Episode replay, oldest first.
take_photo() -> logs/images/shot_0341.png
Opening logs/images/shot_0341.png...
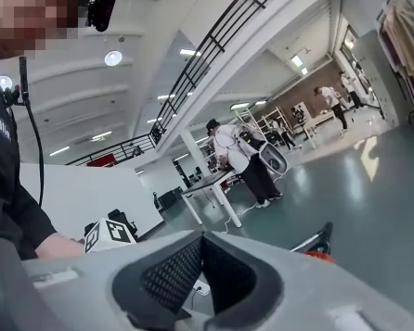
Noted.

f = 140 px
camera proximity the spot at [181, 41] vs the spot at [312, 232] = the spot at [312, 232]
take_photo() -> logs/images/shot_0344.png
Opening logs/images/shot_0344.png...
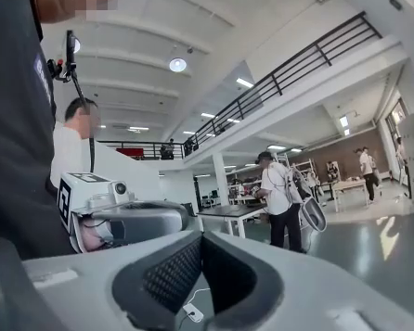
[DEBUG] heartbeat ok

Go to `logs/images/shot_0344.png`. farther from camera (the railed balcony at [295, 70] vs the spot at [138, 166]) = the spot at [138, 166]
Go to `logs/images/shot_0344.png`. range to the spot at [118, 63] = 4.09 metres
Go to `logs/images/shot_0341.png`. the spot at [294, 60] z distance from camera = 2.88 metres
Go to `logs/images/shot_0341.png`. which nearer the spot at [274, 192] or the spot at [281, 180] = the spot at [274, 192]
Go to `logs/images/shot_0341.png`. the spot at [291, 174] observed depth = 2.48 metres
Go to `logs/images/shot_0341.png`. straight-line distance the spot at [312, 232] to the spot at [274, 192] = 0.98 metres
